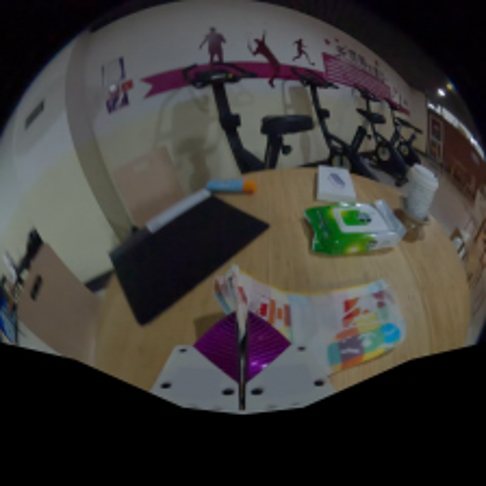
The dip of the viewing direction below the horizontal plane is 43 degrees.
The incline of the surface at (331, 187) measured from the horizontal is 3 degrees.
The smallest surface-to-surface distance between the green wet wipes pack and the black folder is 7.9 cm.
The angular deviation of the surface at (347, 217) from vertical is 85 degrees.
